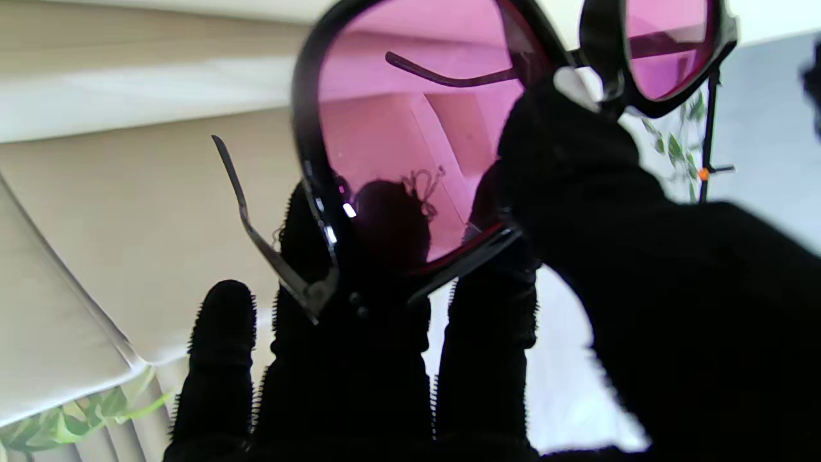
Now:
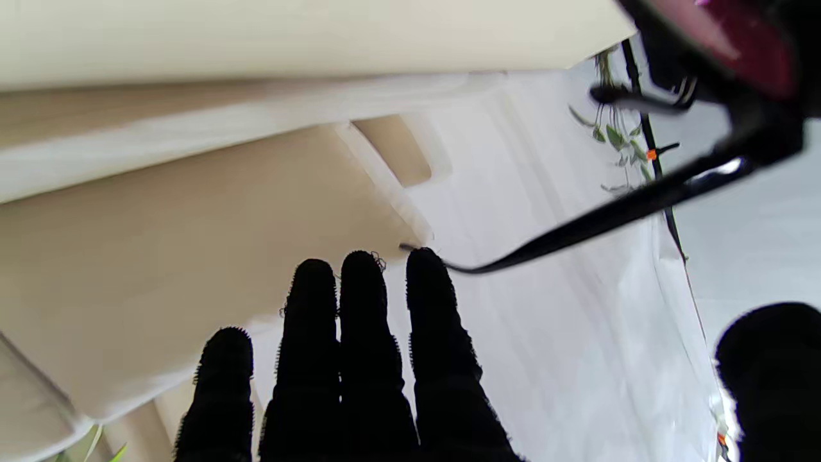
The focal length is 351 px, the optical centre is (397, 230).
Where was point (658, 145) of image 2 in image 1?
[713, 164]
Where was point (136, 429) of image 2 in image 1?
[182, 374]
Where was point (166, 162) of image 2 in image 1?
[237, 109]
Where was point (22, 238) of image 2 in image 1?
[89, 173]
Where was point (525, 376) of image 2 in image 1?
[534, 375]
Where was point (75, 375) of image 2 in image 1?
[133, 318]
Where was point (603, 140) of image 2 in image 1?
[662, 150]
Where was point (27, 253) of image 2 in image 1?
[94, 191]
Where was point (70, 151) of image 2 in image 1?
[144, 86]
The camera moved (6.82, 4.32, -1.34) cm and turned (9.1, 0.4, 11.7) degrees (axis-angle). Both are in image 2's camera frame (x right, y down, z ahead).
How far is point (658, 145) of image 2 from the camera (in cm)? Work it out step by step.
Match in image 1: (713, 164)
Lens distortion: small
Corrected for the turn = (713, 164) rotated by (-9.1, -0.4, -11.7) degrees = (685, 161)
Parallax in x = 685 - 658 = 27 px
Pixels from centre = 685 - 397 = 288 px
Depth = (focal length · move right - pixels from centre · move ahead) / parallax = (351 · 6.82 - 288 · (-1.34)) / 27 = (2393.82 - (-385.92)) / 27 = 2779.74 / 27 = 103.0 cm
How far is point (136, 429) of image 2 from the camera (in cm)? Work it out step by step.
Match in image 1: (182, 374)
Lens distortion: small
Corrected for the turn = (182, 374) rotated by (-9.1, -0.4, -11.7) degrees = (201, 492)
Parallax in x = 201 - 136 = 65 px
Pixels from centre = 201 - 397 = -196 px
Depth = (focal length · move right - pixels from centre · move ahead) / parallax = (351 · 6.82 - (-196) · (-1.34)) / 65 = (2393.82 - 262.64) / 65 = 2131.18 / 65 = 32.8 cm
